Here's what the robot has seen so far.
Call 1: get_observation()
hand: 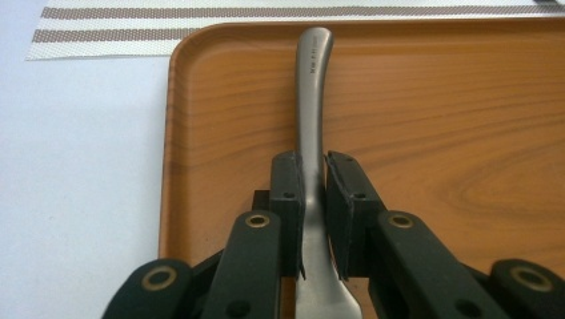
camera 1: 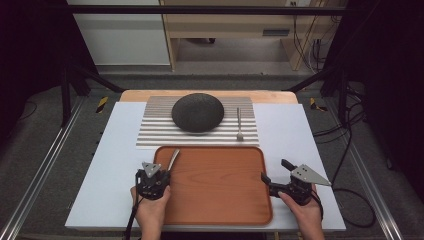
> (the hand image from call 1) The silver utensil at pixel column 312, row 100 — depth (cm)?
12.4 centimeters
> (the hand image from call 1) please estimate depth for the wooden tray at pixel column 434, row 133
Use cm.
15.3 centimeters
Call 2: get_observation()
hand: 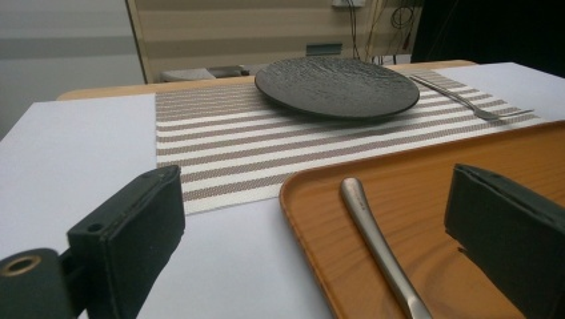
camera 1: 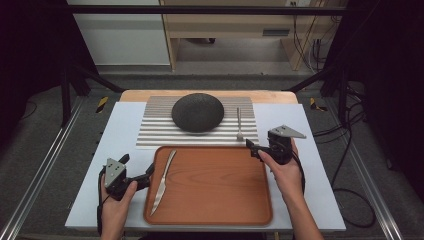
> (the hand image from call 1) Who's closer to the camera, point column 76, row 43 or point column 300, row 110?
point column 300, row 110
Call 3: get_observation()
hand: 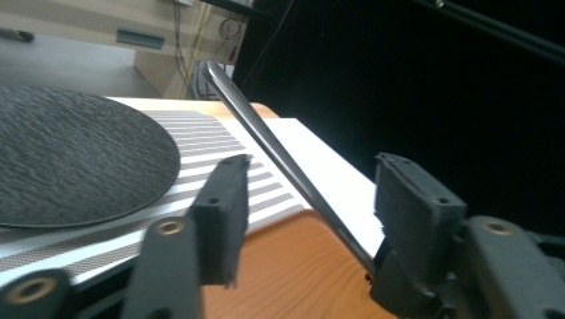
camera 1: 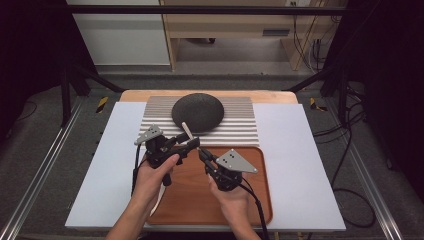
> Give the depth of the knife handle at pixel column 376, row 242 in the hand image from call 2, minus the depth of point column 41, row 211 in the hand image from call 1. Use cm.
6.3 centimeters
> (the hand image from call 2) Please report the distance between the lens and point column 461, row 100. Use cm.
38.7 centimeters
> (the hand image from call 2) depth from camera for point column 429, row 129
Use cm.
32.1 centimeters
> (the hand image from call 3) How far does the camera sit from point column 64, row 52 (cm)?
165.8 centimeters
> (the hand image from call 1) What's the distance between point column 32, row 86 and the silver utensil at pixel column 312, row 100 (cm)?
14.6 centimeters
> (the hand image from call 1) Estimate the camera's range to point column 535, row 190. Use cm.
13.9 centimeters
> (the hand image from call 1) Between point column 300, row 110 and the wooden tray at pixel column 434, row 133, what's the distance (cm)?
7.9 centimeters
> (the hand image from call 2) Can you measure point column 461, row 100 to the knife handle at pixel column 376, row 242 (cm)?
30.7 centimeters
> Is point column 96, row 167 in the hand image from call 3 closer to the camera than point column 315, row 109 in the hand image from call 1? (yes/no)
no
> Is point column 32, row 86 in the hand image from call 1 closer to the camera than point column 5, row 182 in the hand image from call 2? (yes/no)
yes
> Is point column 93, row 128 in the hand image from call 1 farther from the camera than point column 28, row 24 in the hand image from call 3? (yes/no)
no
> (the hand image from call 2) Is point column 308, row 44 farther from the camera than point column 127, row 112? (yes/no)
yes
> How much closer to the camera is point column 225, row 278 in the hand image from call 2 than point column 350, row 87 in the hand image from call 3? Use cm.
107.5 centimeters
